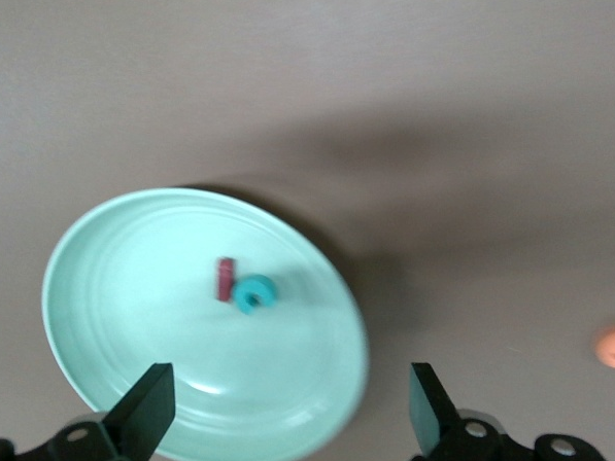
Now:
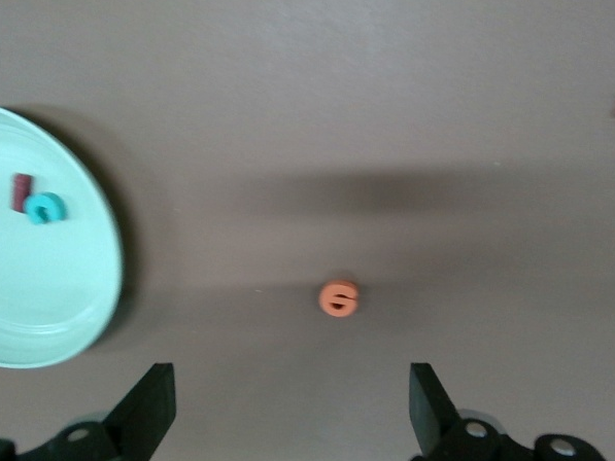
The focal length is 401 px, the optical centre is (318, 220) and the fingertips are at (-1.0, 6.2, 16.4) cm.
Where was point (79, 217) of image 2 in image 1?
[293, 296]
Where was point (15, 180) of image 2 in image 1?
[219, 267]
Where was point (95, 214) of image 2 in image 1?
[311, 289]
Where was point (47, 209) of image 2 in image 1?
[258, 294]
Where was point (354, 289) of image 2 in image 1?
out of view
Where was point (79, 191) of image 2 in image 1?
[290, 266]
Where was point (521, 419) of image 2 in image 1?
out of view
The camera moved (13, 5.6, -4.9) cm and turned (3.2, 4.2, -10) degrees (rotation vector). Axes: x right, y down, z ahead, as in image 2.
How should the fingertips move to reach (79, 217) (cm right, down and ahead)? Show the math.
Same point in image 1: (293, 296)
Lens distortion: small
Corrected for the turn = (293, 296) rotated by (-3.2, -4.2, 10) degrees = (248, 312)
Disparity in x = 248 - 79 = 169 px
Pixels from centre = 248 - 318 = -70 px
Depth = (focal length * move right - pixels from centre * move ahead) / disparity = (401 * 13 - (-70) * (-4.9)) / 169 = (5213 - 343) / 169 = 4870 / 169 = 28.8 cm
Right of the camera = (x - centre x) * depth / focal length = (79 - 318) * 28.8 / 401 = -17.2 cm
Down from the camera = (y - centre y) * depth / focal length = (217 - 220) * 28.8 / 401 = -0.2 cm
Offset = (right, down, depth) - fingertips = (-17.2, -0.2, 28.8) - (-1.0, 6.2, 16.4) = (-16.2, -6.4, 12.4) cm
Between the fingers? no
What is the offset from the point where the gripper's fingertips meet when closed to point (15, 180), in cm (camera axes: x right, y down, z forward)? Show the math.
Same point in image 1: (219, 267)
Lens distortion: small
Corrected for the turn = (219, 267) rotated by (-3.2, -4.2, 10) degrees = (178, 270)
Disparity in x = 178 - 15 = 163 px
Pixels from centre = 178 - 318 = -140 px
Depth = (focal length * move right - pixels from centre * move ahead) / disparity = (401 * 13 - (-140) * (-4.9)) / 163 = (5213 - 686) / 163 = 4527 / 163 = 27.8 cm
Right of the camera: about -21.3 cm
Down from the camera: about -2.8 cm
Offset = (right, down, depth) - fingertips = (-21.3, -2.8, 27.8) - (-1.0, 6.2, 16.4) = (-20.3, -9.0, 11.4) cm
Between the fingers? no
